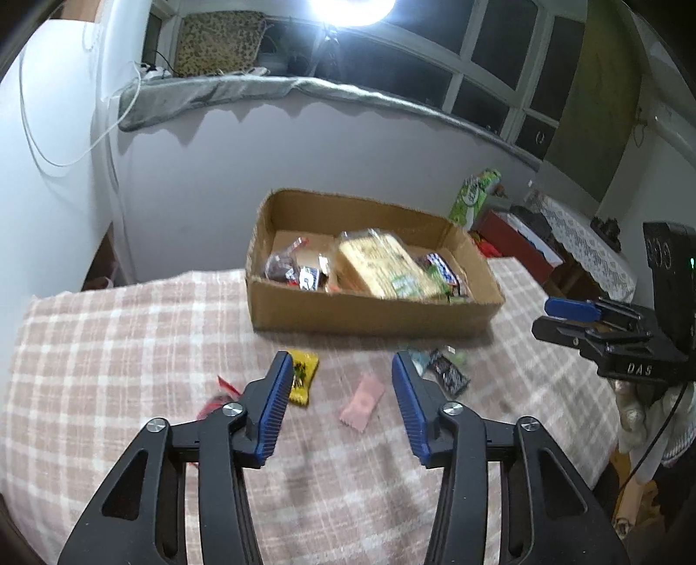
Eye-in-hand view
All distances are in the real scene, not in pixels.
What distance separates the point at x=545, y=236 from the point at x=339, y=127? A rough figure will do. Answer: roughly 95 cm
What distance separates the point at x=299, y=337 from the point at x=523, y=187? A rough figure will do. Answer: roughly 127 cm
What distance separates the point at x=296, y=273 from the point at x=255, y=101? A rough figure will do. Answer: roughly 48 cm
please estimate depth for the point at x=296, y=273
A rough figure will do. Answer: roughly 24 cm
